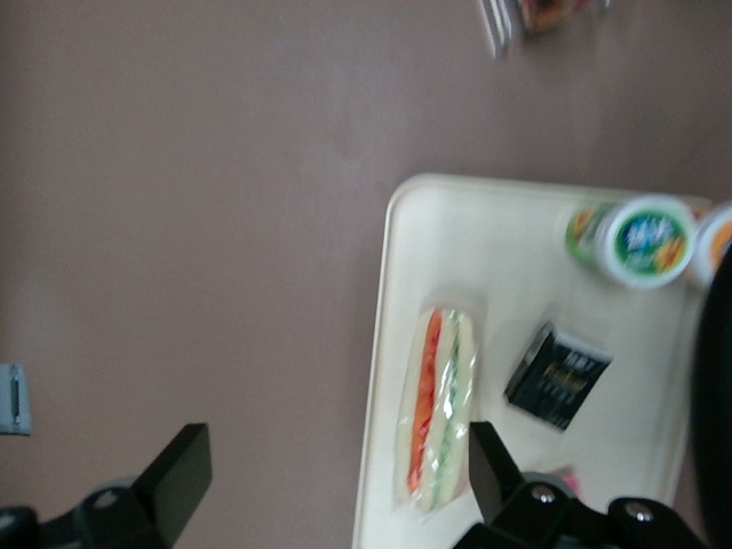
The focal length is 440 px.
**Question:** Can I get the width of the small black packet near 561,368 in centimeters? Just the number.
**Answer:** 5.5

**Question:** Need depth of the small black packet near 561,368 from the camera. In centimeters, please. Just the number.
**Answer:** 34.4

